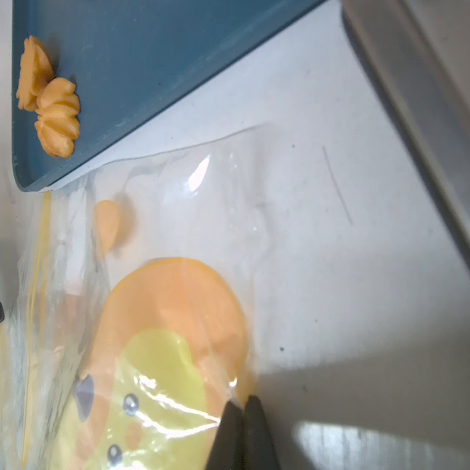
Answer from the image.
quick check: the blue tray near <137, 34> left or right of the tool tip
left
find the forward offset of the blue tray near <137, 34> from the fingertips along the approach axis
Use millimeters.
101
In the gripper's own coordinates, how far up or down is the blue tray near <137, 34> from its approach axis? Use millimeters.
104 up
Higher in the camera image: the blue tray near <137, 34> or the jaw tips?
the blue tray near <137, 34>
